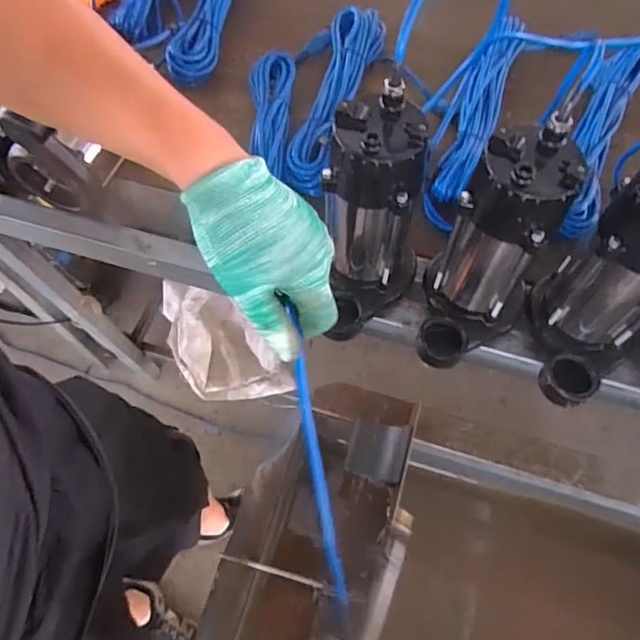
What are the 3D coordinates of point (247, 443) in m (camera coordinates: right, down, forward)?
(-0.194, 0.328, 1.355)

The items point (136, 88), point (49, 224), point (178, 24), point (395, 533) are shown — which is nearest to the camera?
point (136, 88)

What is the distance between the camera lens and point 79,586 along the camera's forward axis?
411 mm

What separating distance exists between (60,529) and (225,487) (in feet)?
3.102

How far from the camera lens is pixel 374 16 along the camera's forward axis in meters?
0.815

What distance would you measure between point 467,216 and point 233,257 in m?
0.256

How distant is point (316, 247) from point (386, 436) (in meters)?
0.278

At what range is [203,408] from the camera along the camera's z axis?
53.97 inches

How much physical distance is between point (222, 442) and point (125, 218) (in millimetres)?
787

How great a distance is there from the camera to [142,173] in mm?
709

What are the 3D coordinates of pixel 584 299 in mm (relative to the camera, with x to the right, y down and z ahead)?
(278, -22, 535)

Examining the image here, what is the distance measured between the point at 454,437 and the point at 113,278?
1.109 m

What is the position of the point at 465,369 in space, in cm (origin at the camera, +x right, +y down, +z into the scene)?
(39.9, 13.7, 139.4)

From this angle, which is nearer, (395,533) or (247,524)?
(395,533)

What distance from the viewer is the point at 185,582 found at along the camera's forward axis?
123.8cm

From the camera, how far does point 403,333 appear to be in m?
0.633

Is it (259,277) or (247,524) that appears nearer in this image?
(259,277)

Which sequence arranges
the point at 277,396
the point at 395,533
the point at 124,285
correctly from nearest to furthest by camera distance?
the point at 395,533, the point at 277,396, the point at 124,285

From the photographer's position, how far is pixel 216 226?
325 mm

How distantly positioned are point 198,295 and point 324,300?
80.7 cm

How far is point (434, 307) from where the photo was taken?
61.1 cm

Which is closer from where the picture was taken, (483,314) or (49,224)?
(483,314)

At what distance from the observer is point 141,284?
1.387m
